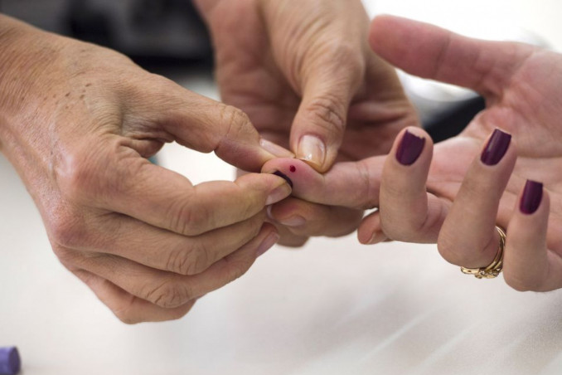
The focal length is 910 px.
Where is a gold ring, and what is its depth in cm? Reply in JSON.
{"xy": [493, 265], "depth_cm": 30.7}
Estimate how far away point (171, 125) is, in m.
0.298
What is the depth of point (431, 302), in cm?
32.9
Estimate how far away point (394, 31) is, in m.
0.350
